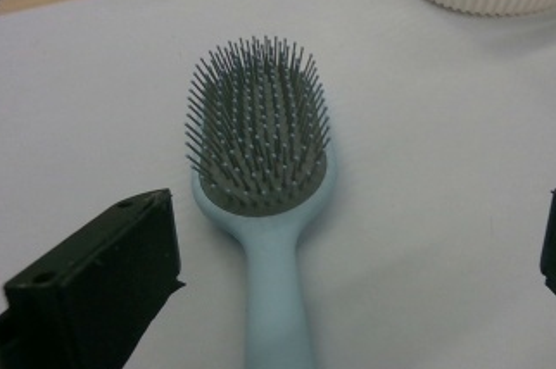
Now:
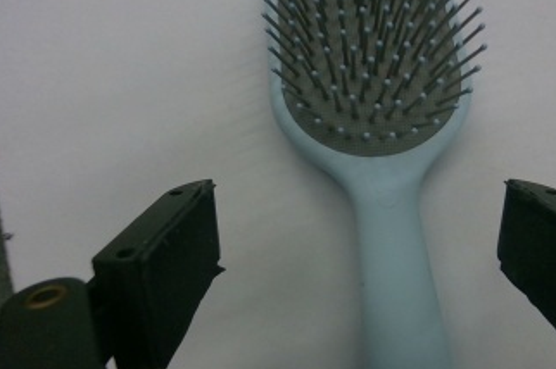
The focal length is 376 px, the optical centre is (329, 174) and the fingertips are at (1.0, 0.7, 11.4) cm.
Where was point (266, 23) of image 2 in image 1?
[187, 137]
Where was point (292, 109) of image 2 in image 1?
[205, 188]
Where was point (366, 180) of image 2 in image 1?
[255, 234]
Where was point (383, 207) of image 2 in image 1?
[267, 254]
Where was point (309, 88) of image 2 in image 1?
[217, 172]
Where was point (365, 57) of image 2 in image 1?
[249, 146]
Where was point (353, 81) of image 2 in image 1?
[245, 164]
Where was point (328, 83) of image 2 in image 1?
[230, 167]
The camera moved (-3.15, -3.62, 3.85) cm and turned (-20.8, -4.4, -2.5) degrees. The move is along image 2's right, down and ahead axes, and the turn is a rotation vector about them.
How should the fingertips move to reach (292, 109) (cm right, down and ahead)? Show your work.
Same point in image 1: (205, 188)
Lens distortion: small
Corrected for the turn = (205, 188) rotated by (20.8, 4.4, 2.5) degrees = (233, 43)
Disparity in y = 43 - 109 = -66 px
Pixels from centre = 43 - 174 = -131 px
Depth = (focal length * move down - pixels from centre * move ahead) / disparity = (376 * (-3.62) - (-131) * 3.85) / (-66) = (-1361.12 - (-504.35)) / (-66) = -856.77 / (-66) = 13.0 cm
Right of the camera = (x - centre x) * depth / focal length = (292 - 329) * 13.0 / 376 = -1.3 cm
Down from the camera = (y - centre y) * depth / focal length = (109 - 174) * 13.0 / 376 = -2.2 cm
From the fingertips = (right, down, depth) - fingertips = (-1.3, -2.2, 13.0) - (1.0, 0.7, 11.4) = (-2.3, -2.9, 1.6) cm
Between the fingers? no
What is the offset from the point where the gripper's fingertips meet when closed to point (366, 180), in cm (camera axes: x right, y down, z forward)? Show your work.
Same point in image 1: (255, 234)
Lens distortion: small
Corrected for the turn = (255, 234) rotated by (20.8, 4.4, 2.5) degrees = (285, 93)
Disparity in y = 93 - 180 = -87 px
Pixels from centre = 93 - 174 = -81 px
Depth = (focal length * move down - pixels from centre * move ahead) / disparity = (376 * (-3.62) - (-81) * 3.85) / (-87) = (-1361.12 - (-311.85)) / (-87) = -1049.27 / (-87) = 12.1 cm
Right of the camera = (x - centre x) * depth / focal length = (366 - 329) * 12.1 / 376 = 1.2 cm
Down from the camera = (y - centre y) * depth / focal length = (180 - 174) * 12.1 / 376 = 0.2 cm
From the fingertips = (right, down, depth) - fingertips = (1.2, 0.2, 12.1) - (1.0, 0.7, 11.4) = (0.2, -0.5, 0.7) cm
Between the fingers? maybe
